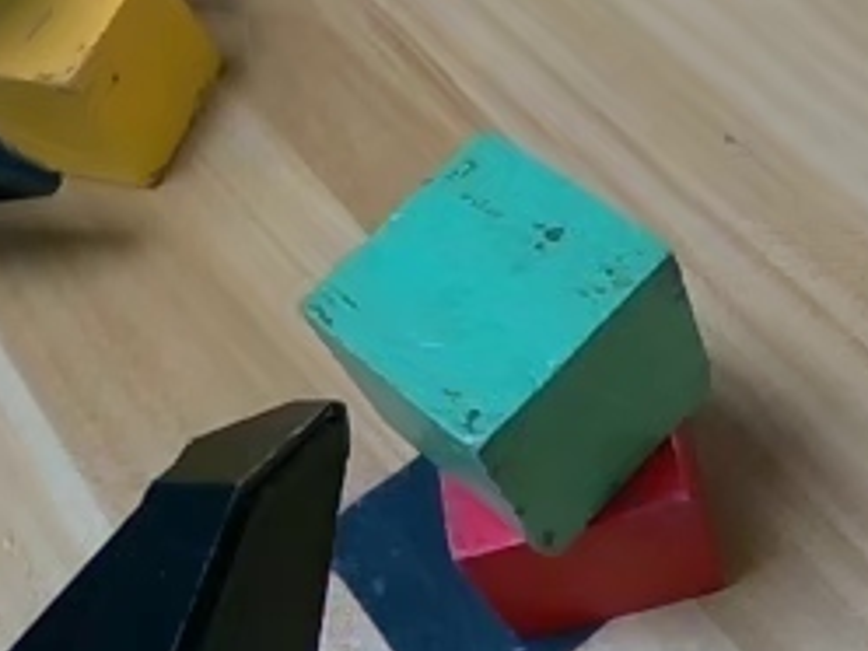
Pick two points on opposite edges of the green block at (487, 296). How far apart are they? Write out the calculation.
True size ≈ 5.5 cm
Opposite edges: (396, 212), (653, 450)
Apparent size = √((653 − 396)² + (450 − 212)²) = 350 px
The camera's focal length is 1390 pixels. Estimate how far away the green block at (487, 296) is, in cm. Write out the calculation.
Depth = focal length × true size ÷ apparent size = 1390 × 5.5 ÷ 350 = 21.8 cm
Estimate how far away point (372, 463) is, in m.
0.28
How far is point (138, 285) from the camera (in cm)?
32.1
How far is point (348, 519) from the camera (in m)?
0.28
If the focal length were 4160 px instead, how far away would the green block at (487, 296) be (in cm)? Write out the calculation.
Depth = focal length × true size ÷ apparent size = 4160 × 5.5 ÷ 350 = 65.4 cm
